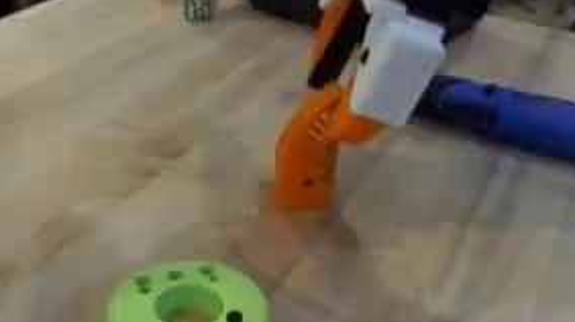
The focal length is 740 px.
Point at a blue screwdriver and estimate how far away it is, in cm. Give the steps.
Location: (527, 117)
Opposite edges: (517, 146), (531, 93)
Apparent size = sqrt((531 - 517)^2 + (146 - 93)^2) = 55 px
Real size ≈ 4.5 cm
Distance from the camera = focal length * real size / apparent size = 740 * 4.5 / 55 = 60.5 cm
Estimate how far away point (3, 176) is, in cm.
54.1
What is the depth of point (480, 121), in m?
0.635
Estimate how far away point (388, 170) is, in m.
0.590
